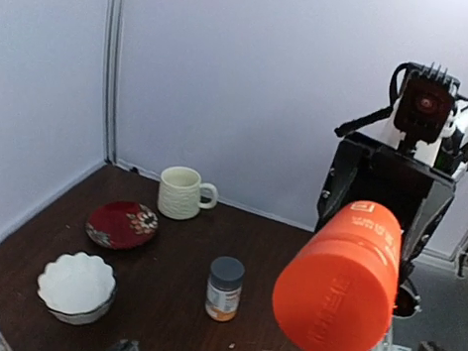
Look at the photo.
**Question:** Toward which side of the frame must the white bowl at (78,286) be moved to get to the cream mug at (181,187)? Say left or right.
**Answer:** right

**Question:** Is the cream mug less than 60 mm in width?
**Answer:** no

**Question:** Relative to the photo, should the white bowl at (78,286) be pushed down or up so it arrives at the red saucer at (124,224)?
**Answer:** up

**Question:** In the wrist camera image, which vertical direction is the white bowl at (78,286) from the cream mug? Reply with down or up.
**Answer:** down

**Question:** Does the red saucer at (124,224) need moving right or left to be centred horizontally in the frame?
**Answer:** right

